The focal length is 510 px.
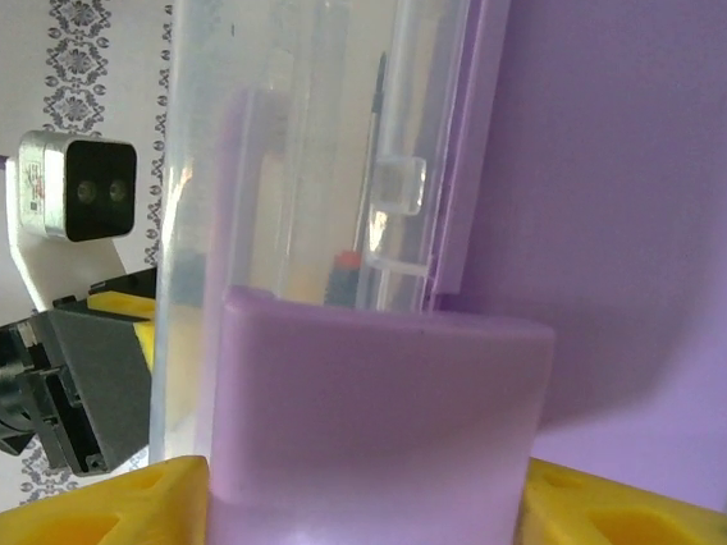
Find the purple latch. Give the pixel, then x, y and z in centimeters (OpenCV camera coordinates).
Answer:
[374,413], at (0.2, 2.0, 7.2)

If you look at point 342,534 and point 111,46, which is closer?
point 342,534

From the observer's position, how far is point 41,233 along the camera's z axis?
7.80 inches

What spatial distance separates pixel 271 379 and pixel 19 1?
764mm

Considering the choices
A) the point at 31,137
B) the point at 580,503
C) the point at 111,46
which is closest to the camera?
the point at 580,503

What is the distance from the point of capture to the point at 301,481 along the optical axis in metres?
0.073

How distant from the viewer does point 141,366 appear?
0.506 feet

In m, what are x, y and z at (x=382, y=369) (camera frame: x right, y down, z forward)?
(0.003, 0.014, 0.072)

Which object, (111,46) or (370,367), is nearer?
(370,367)

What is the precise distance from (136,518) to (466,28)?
87 mm

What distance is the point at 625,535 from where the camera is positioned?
0.070 metres

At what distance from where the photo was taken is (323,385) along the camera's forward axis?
0.233 feet

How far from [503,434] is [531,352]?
0.043ft

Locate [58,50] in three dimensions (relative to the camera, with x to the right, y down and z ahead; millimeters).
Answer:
(-385, -280, 629)

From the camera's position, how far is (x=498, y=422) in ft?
0.242

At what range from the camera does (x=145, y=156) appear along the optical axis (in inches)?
26.30

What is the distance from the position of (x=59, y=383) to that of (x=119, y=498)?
0.124 meters

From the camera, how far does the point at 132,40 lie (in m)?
0.653
